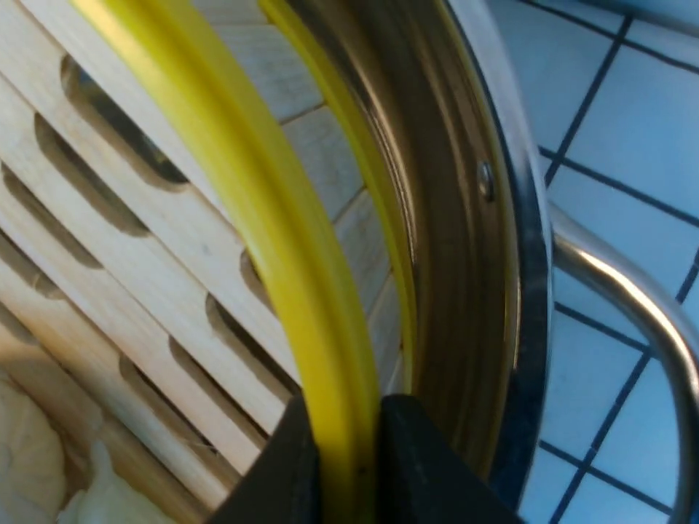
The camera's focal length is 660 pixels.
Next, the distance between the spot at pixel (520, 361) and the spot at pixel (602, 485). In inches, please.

3.4 inches

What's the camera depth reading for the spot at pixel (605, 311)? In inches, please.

8.0 inches

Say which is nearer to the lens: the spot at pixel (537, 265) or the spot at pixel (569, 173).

the spot at pixel (537, 265)

